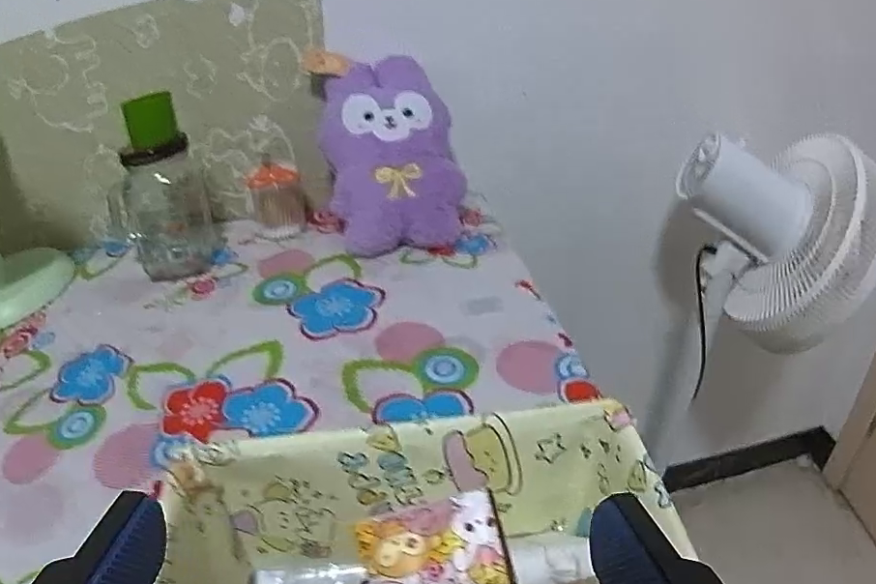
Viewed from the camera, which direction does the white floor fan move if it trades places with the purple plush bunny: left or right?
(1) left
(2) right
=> 1
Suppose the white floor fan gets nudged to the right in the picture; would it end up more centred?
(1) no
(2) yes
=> 1
